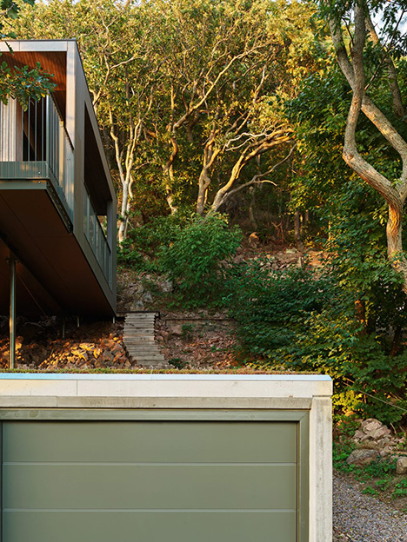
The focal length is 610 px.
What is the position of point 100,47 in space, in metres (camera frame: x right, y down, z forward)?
(-3.52, -7.64, 20.38)

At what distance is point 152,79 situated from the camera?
21333 millimetres

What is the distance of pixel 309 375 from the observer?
518cm

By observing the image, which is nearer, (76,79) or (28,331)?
(76,79)

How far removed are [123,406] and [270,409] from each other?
1.21m

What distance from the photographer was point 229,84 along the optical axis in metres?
22.5

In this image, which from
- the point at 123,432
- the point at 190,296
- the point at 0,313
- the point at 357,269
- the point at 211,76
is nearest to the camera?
the point at 123,432

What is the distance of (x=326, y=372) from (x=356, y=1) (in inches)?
251

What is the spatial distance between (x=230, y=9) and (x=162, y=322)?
38.6 feet

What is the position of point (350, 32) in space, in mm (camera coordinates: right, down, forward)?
(2552, -4169, 10803)

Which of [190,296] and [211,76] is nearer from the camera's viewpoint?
[190,296]

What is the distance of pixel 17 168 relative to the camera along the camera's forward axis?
6.96m

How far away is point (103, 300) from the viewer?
13.0m

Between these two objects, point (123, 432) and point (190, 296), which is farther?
point (190, 296)

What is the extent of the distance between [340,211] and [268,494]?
785 cm

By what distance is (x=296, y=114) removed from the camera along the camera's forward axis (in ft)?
41.3

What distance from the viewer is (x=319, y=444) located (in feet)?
16.6

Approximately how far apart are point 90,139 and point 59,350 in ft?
14.7

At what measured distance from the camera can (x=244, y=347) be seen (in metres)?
13.3

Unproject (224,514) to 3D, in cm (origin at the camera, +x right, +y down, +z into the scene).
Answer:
(17, 201, 508)

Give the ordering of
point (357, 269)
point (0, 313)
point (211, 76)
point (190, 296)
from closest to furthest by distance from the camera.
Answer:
point (357, 269), point (0, 313), point (190, 296), point (211, 76)

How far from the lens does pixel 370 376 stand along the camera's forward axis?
37.2 feet

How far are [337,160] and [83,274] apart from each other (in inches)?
225
